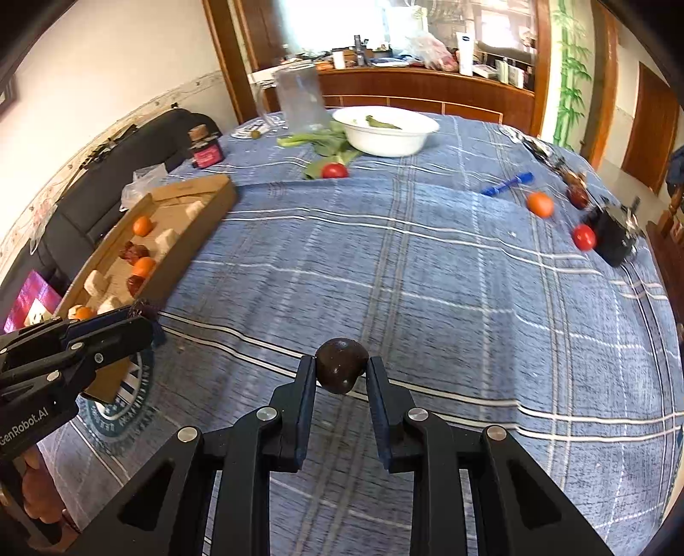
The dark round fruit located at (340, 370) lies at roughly 4.5 in from the camera.
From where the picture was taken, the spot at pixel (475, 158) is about 12.5 in away.
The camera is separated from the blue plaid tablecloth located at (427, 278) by 8.0 in.
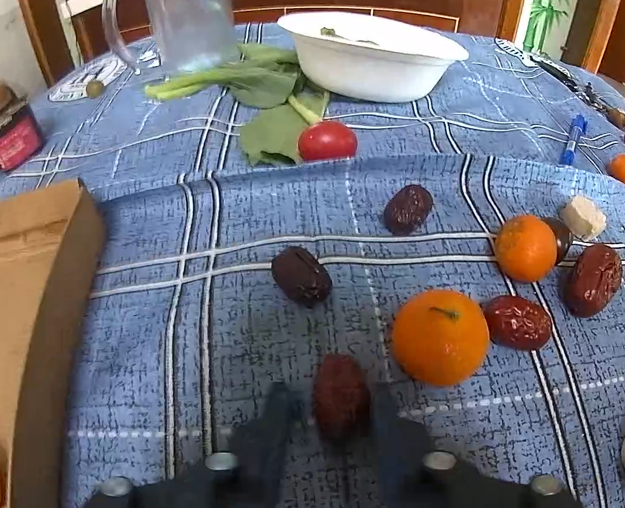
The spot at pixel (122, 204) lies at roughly 7.2 in from the camera.
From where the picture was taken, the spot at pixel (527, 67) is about 13.8 in away.
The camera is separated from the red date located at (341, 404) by 4.2 in.
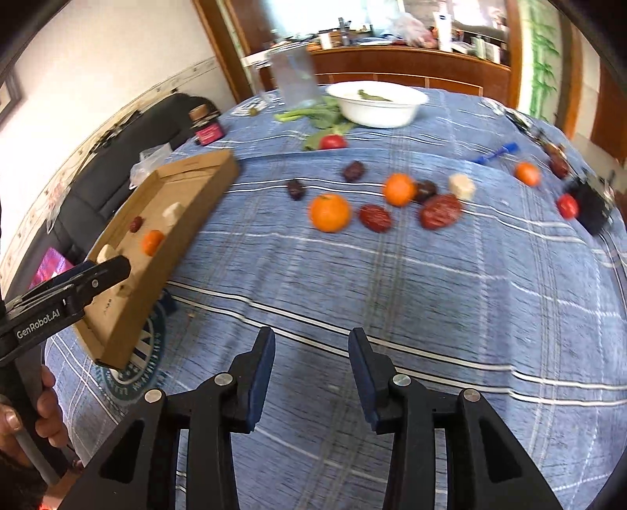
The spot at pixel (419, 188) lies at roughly 7.7 in from the camera.
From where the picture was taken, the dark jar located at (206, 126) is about 15.4 in away.
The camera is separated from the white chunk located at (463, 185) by 7.5 in.
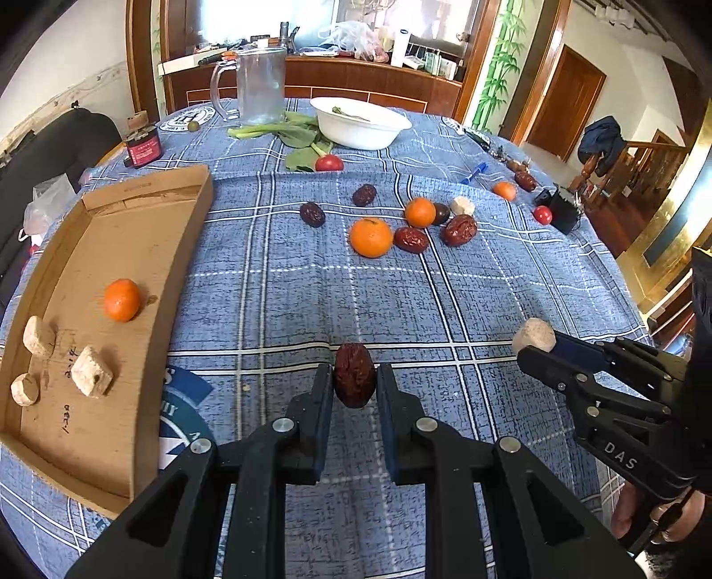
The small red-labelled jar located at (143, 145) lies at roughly 10.5 in from the camera.
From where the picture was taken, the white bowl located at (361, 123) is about 11.5 in away.
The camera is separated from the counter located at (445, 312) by 8.3 in.
